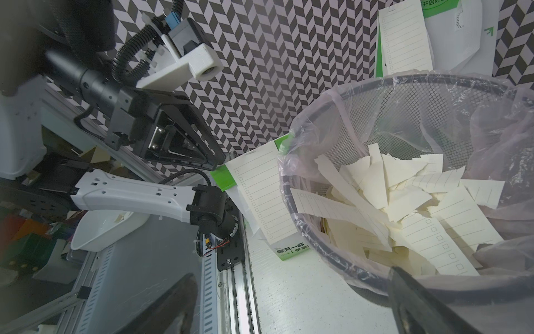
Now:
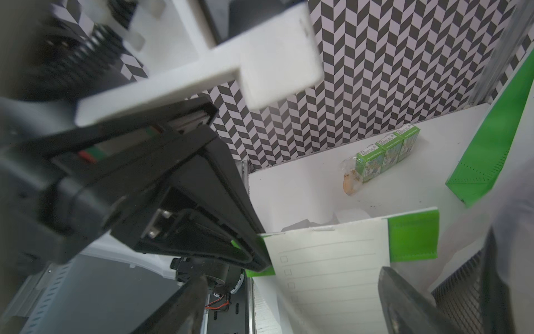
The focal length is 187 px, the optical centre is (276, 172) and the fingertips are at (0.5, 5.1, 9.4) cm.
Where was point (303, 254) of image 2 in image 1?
[245, 167]
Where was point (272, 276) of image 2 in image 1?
[235, 185]
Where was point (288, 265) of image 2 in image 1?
[240, 175]
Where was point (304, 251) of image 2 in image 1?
[245, 166]
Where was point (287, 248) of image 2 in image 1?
[237, 166]
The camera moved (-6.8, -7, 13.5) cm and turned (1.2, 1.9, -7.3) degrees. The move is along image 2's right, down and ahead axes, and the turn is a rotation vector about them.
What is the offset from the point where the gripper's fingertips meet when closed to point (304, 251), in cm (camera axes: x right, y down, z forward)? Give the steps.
Match in image 1: (245, 166)
Lens distortion: small, but non-square pixels can throw off triangulation
Depth ~ 12.2 cm
Right of the camera ~ 1.8 cm
Down from the camera ~ 4.8 cm
Offset = (right, down, depth) - fingertips = (1.8, 4.8, 12.2) - (0.5, 5.1, 9.4) = (1.3, -0.3, 2.8) cm
Would the fingertips close on that exact spot? no
